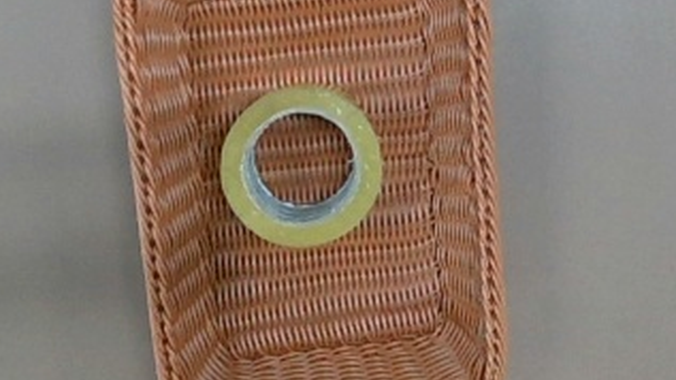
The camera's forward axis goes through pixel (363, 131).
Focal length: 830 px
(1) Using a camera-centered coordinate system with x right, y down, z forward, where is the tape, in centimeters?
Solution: [-4.4, 6.5, 57.3]
